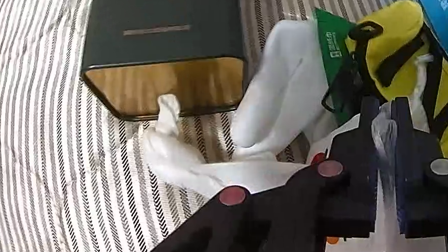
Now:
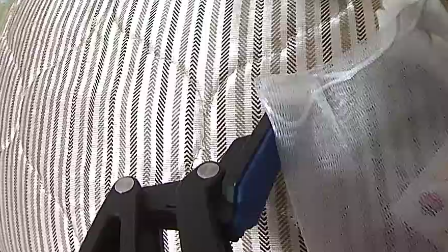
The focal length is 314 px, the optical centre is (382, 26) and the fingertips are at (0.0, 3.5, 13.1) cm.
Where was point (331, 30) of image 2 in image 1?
[127, 153]
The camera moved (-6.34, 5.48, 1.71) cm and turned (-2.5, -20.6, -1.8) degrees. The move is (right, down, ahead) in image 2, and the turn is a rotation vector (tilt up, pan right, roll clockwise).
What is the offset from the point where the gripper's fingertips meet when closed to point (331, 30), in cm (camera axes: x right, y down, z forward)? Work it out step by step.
In image 1: (127, 153)
Lens distortion: too large to triangulate
Depth by eye ≈ 14.1 cm
Right of the camera = (x - centre x) × depth / focal length = (331 - 382) × 14.1 / 314 = -2.3 cm
Down from the camera = (y - centre y) × depth / focal length = (30 - 26) × 14.1 / 314 = 0.2 cm
Offset = (right, down, depth) - fingertips = (-2.3, 0.2, 14.1) - (0.0, 3.5, 13.1) = (-2.3, -3.3, 1.0) cm
If I closed now, would that point be between the fingertips? no
